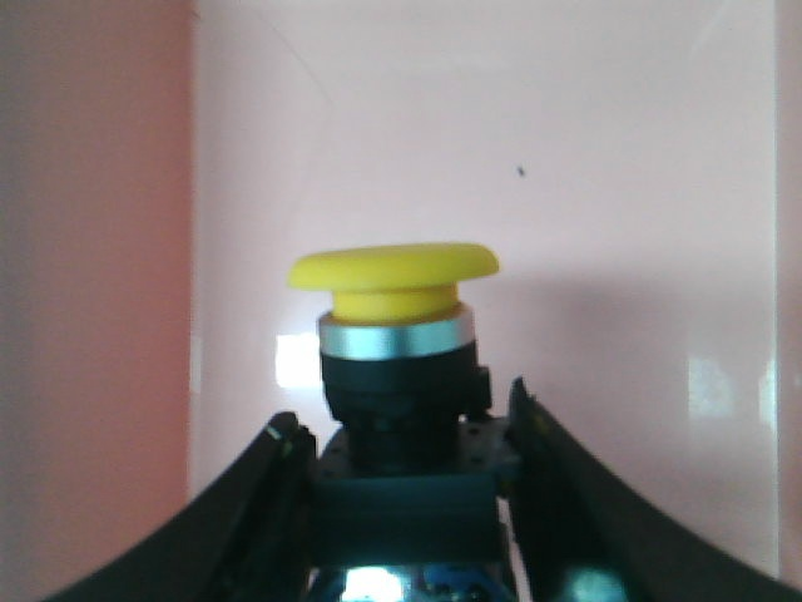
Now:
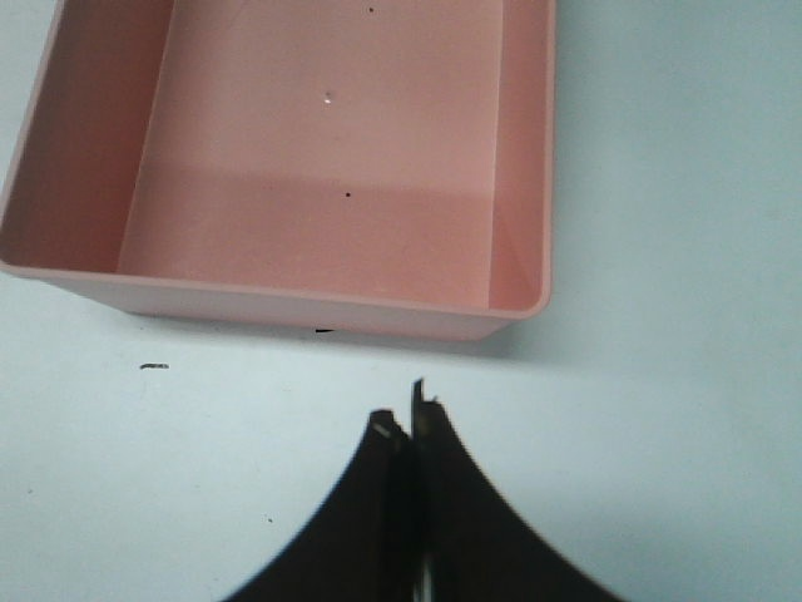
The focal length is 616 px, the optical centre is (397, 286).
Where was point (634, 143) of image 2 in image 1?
out of view
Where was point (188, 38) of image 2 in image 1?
[217, 249]
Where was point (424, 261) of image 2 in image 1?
out of view
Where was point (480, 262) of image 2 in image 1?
out of view
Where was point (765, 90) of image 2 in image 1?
out of view
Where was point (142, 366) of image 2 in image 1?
out of view
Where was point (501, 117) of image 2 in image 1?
[798, 378]
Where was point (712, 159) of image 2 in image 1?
out of view
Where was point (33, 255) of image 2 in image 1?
out of view
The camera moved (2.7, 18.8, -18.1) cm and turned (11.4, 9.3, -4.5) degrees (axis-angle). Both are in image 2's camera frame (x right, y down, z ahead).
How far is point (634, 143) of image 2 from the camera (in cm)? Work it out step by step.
In image 1: out of view, so can't triangulate
Depth ≈ 40.4 cm
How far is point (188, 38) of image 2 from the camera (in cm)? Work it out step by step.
In image 1: (217, 249)
Lens distortion: small
With the camera's turn undone = (217, 249) rotated by (-11.4, -9.3, 4.5) degrees = (99, 355)
Disparity in y = 355 - 38 = 317 px
Pixels from centre = 355 - 286 = 69 px
Depth = (focal length × move down - pixels from centre × move ahead) / disparity = (616 × 18.8 - 69 × (-18.1)) / 317 = (11580.8 - (-1248.9)) / 317 = 12829.7 / 317 = 40.5 cm
